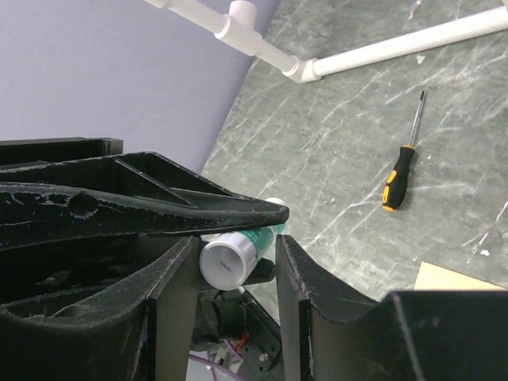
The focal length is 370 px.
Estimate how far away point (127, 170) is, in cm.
16.5
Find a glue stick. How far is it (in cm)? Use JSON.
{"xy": [232, 253], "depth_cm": 13.9}
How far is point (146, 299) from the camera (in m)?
0.081
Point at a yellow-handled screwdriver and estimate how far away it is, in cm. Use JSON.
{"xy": [397, 186], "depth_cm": 46.1}
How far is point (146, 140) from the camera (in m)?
0.698
